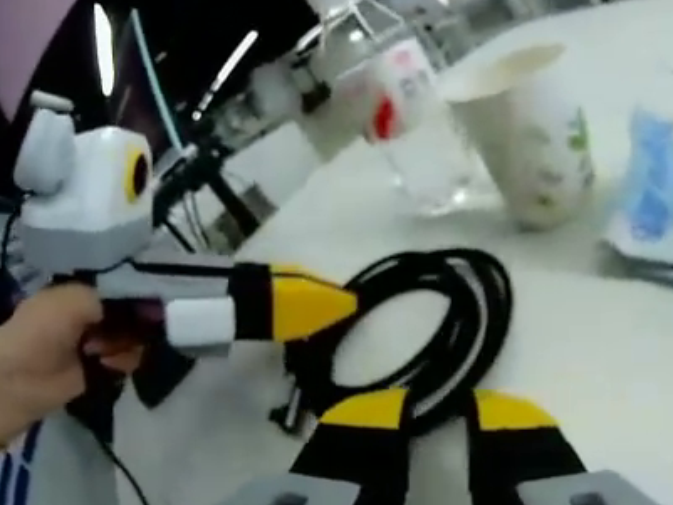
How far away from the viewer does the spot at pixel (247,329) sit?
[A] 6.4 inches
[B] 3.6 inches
[A]
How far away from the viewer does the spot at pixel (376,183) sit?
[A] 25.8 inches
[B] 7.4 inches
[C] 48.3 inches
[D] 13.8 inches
[D]
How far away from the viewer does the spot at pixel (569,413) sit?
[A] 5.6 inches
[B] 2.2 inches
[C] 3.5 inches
[C]
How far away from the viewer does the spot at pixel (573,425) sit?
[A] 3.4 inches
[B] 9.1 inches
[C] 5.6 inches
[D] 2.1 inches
[A]
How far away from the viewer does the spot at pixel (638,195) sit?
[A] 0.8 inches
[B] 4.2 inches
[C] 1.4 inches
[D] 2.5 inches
[B]
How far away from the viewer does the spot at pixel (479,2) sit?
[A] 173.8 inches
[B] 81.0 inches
[B]
